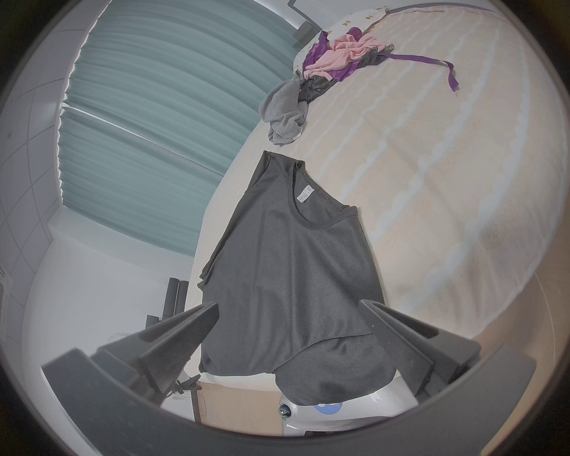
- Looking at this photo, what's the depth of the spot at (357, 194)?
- roughly 18.7 centimeters
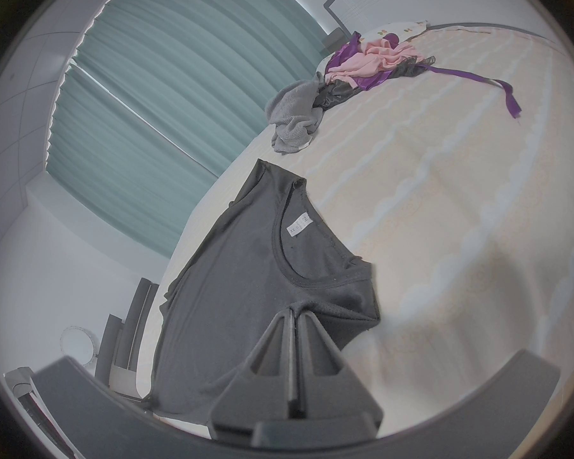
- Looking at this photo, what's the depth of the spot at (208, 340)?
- roughly 20.7 centimeters
